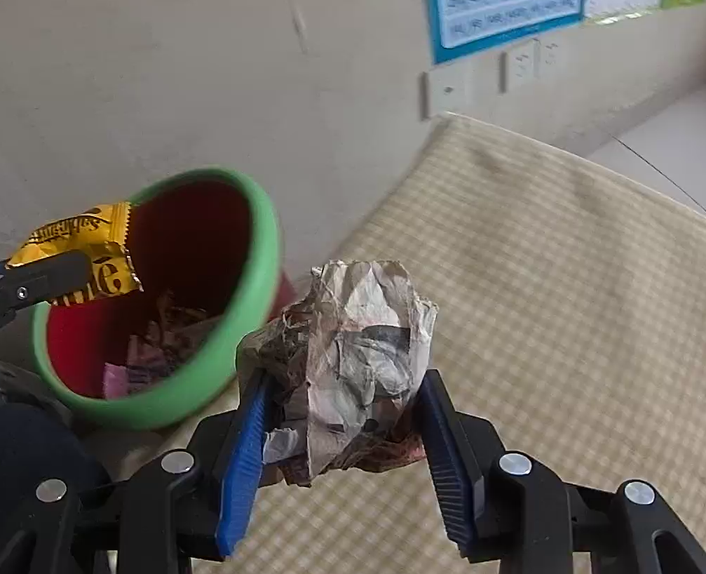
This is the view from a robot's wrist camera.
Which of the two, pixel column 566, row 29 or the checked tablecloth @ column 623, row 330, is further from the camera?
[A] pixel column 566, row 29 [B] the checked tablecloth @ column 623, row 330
A
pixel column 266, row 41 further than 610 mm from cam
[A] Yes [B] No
B
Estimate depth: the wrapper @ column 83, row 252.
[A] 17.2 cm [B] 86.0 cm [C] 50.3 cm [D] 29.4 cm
A
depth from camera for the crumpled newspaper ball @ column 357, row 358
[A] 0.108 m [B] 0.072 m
A
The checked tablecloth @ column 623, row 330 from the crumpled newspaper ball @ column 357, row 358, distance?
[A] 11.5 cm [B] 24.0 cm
B
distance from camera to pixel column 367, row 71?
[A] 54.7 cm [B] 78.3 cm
A
